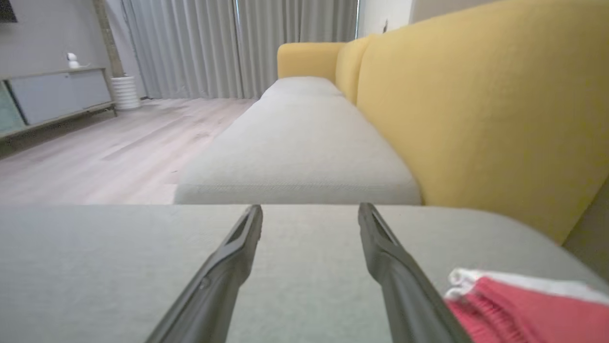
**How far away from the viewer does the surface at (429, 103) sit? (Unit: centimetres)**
55.1 centimetres

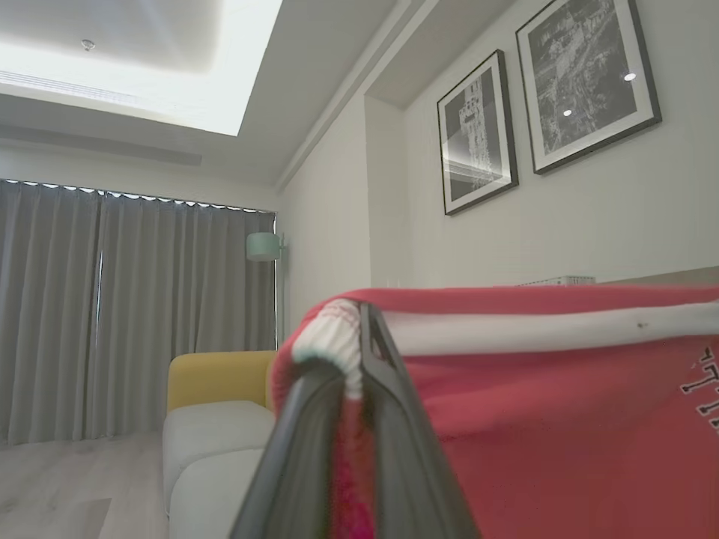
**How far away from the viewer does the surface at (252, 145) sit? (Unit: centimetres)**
310.5 centimetres

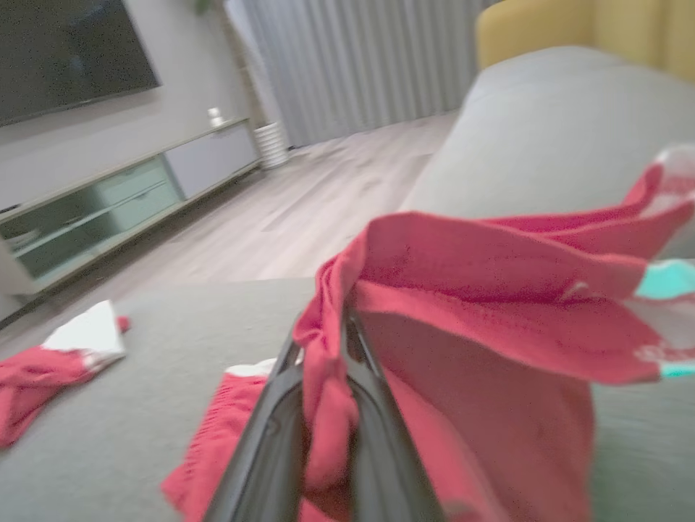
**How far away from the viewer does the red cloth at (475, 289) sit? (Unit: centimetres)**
12.4 centimetres

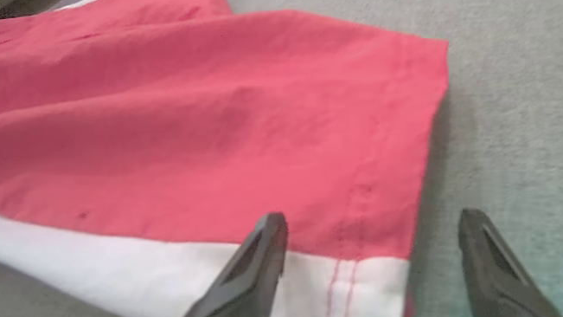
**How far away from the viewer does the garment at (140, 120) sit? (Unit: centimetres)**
16.9 centimetres

